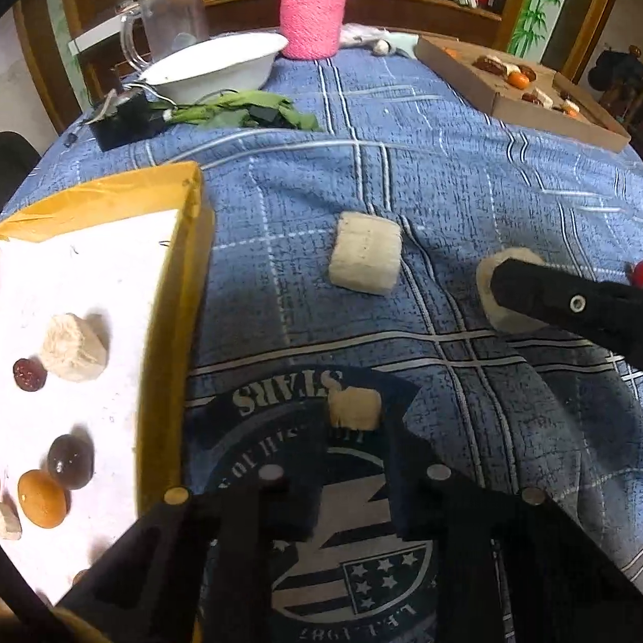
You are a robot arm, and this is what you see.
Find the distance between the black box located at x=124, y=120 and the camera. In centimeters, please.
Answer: 15.9cm
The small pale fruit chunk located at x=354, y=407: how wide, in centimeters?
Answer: 2.1cm
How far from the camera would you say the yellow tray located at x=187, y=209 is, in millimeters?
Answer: 123mm
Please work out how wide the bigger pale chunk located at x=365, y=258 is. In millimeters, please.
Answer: 30mm
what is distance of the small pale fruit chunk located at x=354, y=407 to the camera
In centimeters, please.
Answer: 11.5cm
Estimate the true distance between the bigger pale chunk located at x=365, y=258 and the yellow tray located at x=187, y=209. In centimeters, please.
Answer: 8.6cm
